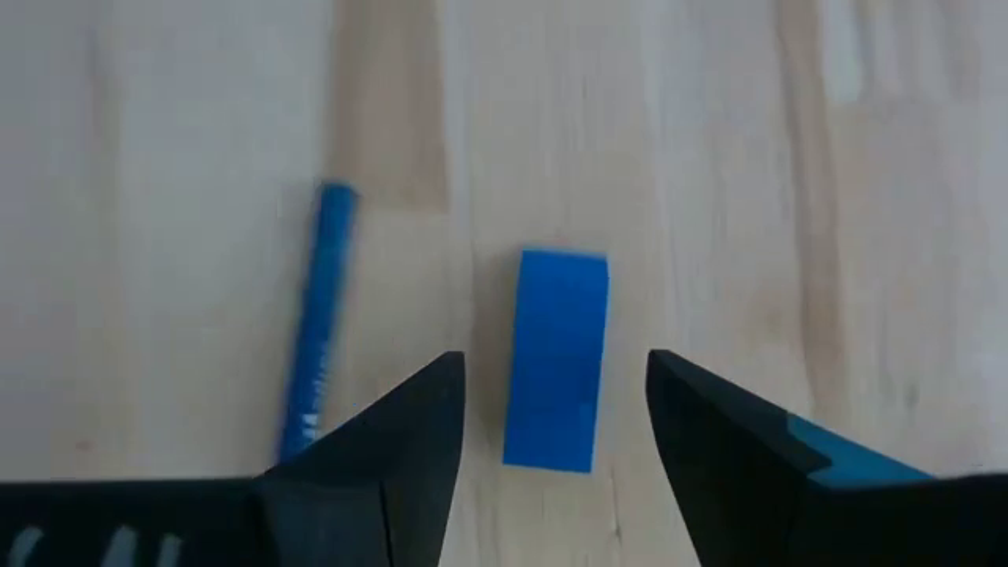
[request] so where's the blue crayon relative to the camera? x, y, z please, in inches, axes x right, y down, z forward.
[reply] (-1.9, 0.4, 4.8)
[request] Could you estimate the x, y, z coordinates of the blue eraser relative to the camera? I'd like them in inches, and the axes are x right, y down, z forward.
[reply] (0.4, 0.7, 4.7)
